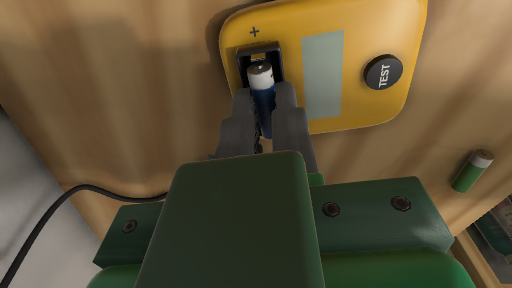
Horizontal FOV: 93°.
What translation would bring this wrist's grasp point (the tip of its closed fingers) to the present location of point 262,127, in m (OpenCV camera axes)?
(-0.003, 0.015, 0.003)

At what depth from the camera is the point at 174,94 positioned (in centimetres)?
19.2

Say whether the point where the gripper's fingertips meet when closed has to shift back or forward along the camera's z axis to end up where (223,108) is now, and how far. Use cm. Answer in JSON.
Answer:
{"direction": "forward", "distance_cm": 4.3}

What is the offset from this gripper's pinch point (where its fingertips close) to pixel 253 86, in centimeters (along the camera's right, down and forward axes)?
(-0.8, -0.7, -1.7)

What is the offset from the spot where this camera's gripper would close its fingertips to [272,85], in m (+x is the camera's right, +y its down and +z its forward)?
(0.003, -0.008, -0.016)

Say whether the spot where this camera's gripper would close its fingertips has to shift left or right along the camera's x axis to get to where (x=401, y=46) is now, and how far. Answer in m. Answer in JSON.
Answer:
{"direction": "right", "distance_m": 0.078}

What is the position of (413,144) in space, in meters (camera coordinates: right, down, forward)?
(0.142, 0.000, 0.221)

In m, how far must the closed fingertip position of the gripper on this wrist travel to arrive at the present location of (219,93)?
0.051

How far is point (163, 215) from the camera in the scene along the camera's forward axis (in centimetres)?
5.0

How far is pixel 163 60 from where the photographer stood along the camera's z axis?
0.173m

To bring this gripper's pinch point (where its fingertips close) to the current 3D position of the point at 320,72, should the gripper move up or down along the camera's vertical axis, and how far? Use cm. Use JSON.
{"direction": "up", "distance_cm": 2.0}

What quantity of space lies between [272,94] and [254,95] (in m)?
0.010

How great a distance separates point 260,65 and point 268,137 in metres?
0.048

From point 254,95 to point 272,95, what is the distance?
10 millimetres

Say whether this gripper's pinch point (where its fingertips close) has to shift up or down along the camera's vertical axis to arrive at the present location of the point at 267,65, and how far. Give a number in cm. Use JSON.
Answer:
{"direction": "up", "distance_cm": 1.8}

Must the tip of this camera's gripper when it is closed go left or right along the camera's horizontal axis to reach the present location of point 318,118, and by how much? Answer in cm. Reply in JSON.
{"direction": "right", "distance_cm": 3.9}

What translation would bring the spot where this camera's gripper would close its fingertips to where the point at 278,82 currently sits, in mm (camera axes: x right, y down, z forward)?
(8, -14, 2)

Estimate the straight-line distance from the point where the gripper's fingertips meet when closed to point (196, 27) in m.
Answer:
0.067

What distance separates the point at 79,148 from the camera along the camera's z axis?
23.4cm

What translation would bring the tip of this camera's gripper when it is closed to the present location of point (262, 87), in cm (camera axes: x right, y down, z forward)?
(-0.3, -0.6, -1.9)
